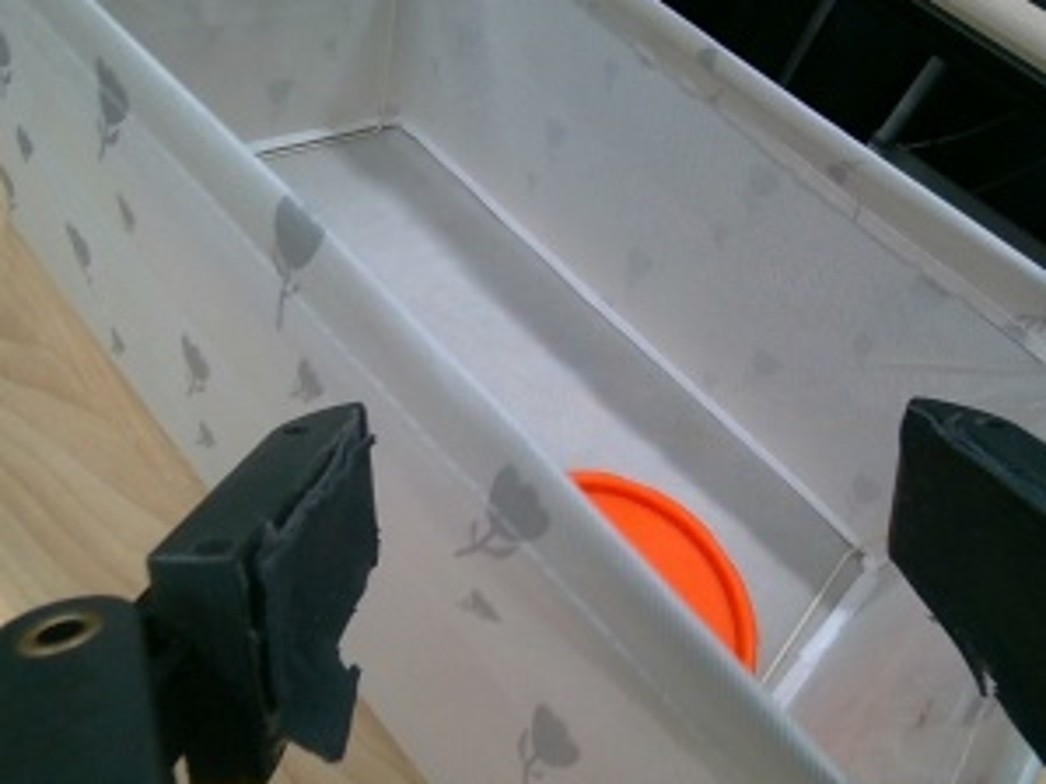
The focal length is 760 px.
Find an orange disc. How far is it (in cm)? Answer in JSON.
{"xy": [662, 530], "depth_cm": 39.7}
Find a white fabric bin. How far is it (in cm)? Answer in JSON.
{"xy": [432, 194], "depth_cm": 52.8}
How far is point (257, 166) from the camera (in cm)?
20.5
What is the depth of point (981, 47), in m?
0.932
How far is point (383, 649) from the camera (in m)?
0.272
